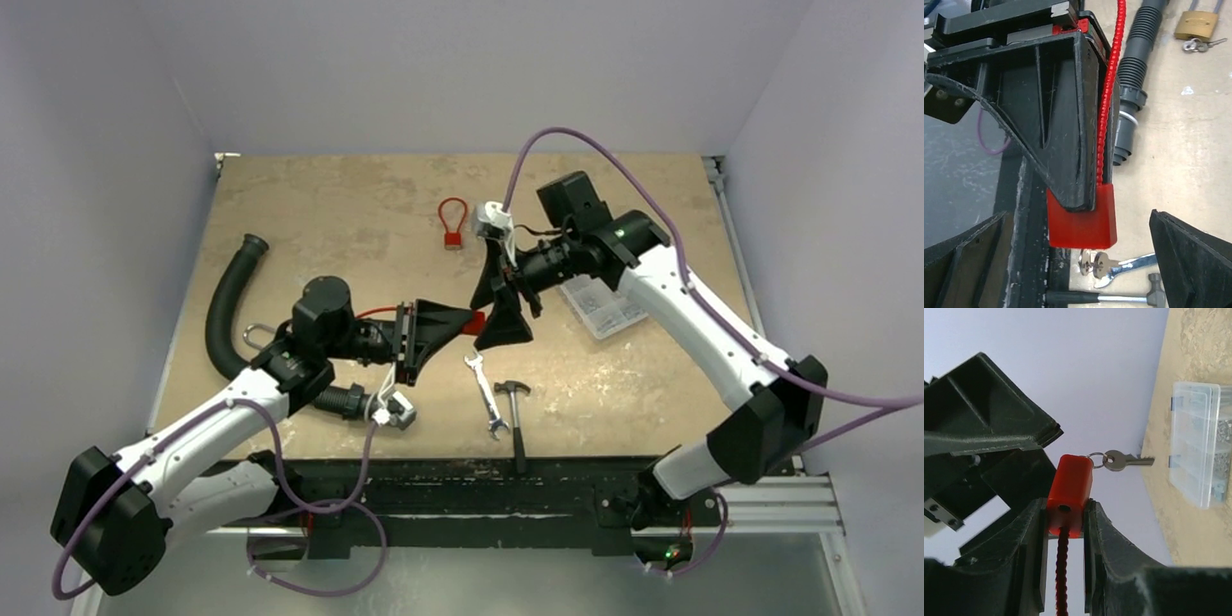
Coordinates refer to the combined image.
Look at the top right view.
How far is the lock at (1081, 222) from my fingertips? 0.015 meters, roughly.
